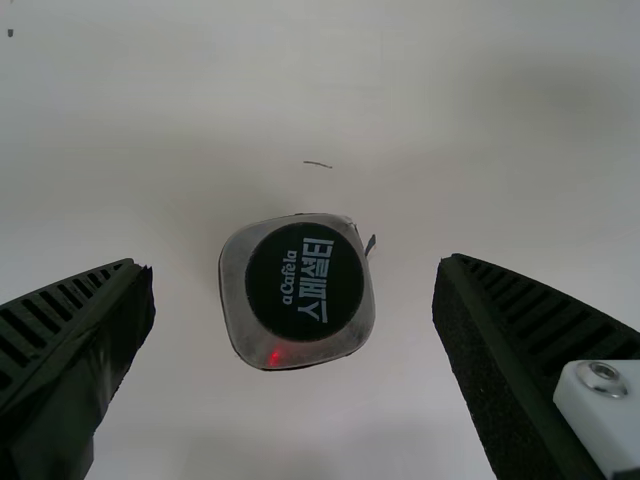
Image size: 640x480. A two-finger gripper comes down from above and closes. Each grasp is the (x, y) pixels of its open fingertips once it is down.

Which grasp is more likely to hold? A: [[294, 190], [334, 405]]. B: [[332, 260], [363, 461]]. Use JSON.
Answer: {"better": "A", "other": "finger_hits_object"}

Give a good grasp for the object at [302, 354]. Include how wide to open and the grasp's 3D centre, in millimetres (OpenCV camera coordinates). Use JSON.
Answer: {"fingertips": [[271, 200], [304, 393]], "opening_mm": 75, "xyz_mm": [-12, 23, 152]}

